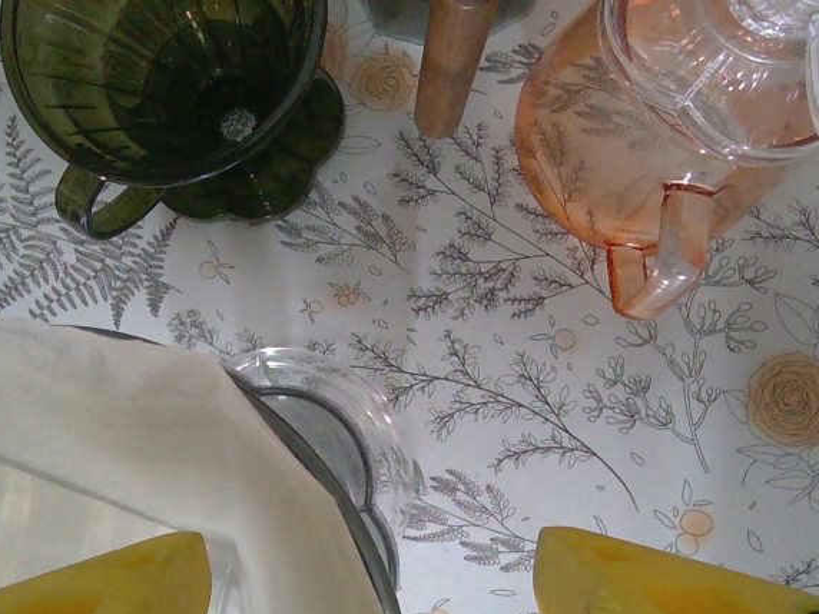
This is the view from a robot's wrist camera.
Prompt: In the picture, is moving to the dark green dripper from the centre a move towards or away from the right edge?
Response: Away from.

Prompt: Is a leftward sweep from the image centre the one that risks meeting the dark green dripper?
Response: Yes.

